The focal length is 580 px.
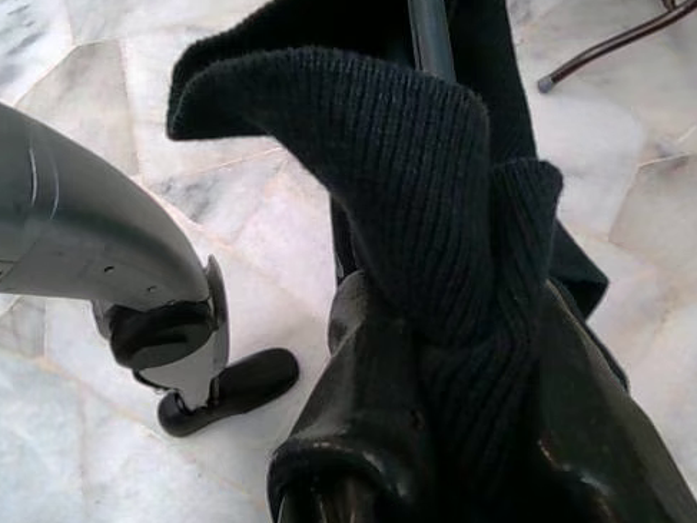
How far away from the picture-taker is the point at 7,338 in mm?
827

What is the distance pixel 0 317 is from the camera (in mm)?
843

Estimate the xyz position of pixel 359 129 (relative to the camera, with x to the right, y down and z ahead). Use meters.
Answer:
(0.001, -0.014, 0.059)

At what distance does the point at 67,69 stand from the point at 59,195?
91.3 centimetres

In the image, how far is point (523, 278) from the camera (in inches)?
2.37

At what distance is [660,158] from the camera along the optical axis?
3.022 ft

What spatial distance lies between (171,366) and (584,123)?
79.5cm

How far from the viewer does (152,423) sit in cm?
76.0

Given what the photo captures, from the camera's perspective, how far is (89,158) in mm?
324

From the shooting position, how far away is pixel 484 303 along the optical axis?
61mm

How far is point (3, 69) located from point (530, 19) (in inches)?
38.56

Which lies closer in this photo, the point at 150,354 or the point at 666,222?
the point at 150,354

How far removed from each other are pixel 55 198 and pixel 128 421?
0.55 metres

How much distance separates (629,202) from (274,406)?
62.6 centimetres

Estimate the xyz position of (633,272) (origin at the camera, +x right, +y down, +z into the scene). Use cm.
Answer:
(42.6, 1.7, 83.7)

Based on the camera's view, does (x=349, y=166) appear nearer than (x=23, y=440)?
Yes

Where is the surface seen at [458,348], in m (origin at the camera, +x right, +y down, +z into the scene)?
(0.012, 0.009, 0.062)

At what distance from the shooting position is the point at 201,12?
1.12 metres

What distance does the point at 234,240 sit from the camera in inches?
34.74

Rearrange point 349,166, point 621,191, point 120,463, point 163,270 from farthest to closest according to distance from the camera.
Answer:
point 621,191, point 120,463, point 163,270, point 349,166

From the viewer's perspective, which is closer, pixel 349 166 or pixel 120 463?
pixel 349 166

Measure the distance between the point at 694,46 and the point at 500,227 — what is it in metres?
1.22

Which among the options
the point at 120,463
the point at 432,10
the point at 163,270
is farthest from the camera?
the point at 120,463
